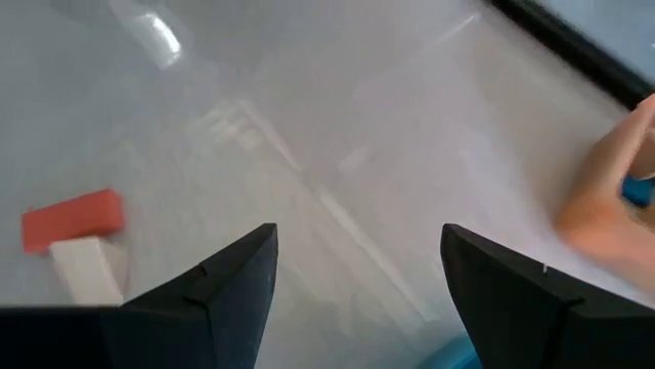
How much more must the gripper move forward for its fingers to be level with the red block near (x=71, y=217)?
4.7 in
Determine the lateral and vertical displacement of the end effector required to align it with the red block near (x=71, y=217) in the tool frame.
7.7 in left and 2.1 in down
